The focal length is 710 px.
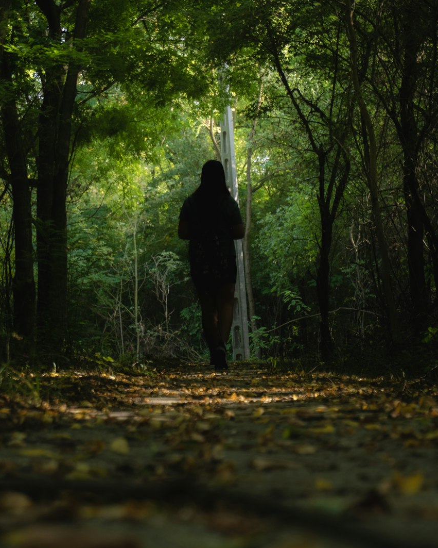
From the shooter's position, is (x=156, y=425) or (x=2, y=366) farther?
(x=2, y=366)

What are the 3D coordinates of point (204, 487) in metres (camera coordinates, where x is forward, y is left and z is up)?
(1.92, 0.04, -0.57)

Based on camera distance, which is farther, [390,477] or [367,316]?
[367,316]

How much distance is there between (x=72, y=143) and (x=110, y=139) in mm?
817

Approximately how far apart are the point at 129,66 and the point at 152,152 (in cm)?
320

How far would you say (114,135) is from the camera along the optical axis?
1258 cm

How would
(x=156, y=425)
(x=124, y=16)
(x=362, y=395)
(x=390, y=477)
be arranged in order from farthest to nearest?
1. (x=124, y=16)
2. (x=362, y=395)
3. (x=156, y=425)
4. (x=390, y=477)

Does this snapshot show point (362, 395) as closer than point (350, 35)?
Yes

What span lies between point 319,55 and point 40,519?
890 centimetres

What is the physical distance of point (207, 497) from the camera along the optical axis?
1.74 m

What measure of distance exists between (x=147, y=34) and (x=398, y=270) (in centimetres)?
592

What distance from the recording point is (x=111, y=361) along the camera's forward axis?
7.59 meters

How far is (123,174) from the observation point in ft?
48.0

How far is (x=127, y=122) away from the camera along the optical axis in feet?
40.9

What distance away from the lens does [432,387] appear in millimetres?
5303

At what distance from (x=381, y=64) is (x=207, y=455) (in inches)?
262

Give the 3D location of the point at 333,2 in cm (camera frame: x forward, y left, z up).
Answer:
(809, -132, 312)

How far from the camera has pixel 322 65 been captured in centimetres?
963

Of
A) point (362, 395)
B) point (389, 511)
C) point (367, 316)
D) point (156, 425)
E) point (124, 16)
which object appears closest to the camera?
point (389, 511)

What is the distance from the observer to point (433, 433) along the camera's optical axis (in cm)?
288

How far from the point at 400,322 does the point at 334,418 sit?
15.4 ft

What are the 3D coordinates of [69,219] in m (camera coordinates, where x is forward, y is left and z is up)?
(25.92, 5.49, 2.00)

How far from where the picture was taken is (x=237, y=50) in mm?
9644
